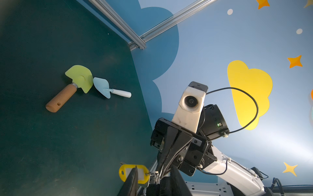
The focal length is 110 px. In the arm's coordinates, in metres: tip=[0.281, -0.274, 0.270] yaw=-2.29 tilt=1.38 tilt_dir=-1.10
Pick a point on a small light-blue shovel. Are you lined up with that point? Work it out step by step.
Small light-blue shovel: at (103, 86)
Spot straight below the gripper: (19, 190)
Gap right in the image ≈ 0.057 m
Gap up in the image ≈ 0.292 m
Image right, in the arm's axes = (cos(yaw), sin(yaw)) = (cos(-2.29), sin(-2.29)) = (-0.659, -0.752)
Image up, in the arm's axes = (-sin(yaw), cos(yaw)) = (0.752, -0.659)
Move = gap right × image right + gap up × image up = 0.057 × (-0.659, -0.752) + 0.292 × (0.752, -0.659) = (0.182, -0.235) m
Goal = tip + move = (0.281, -0.274) + (0.182, -0.235) = (0.463, -0.509) m
Distance to move = √(0.182² + (-0.235)²) = 0.297 m
Lined up (within 0.02 m)? 0.297 ≥ 0.02, so no
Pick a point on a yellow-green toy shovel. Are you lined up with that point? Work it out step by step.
Yellow-green toy shovel: at (79, 79)
Spot straight below the gripper: (19, 190)
Gap right in the image ≈ -0.017 m (as if seen from straight overhead; perspective puts the point's pixel right of the landing spot)
Gap up in the image ≈ 0.244 m
Image right, in the arm's axes = (cos(yaw), sin(yaw)) = (cos(-2.29), sin(-2.29)) = (-0.659, -0.752)
Image up, in the arm's axes = (-sin(yaw), cos(yaw)) = (0.752, -0.659)
Move = gap right × image right + gap up × image up = -0.017 × (-0.659, -0.752) + 0.244 × (0.752, -0.659) = (0.195, -0.148) m
Goal = tip + move = (0.281, -0.274) + (0.195, -0.148) = (0.476, -0.422) m
Distance to move = √(0.195² + (-0.148)²) = 0.245 m
Lined up (within 0.02 m)? 0.245 ≥ 0.02, so no
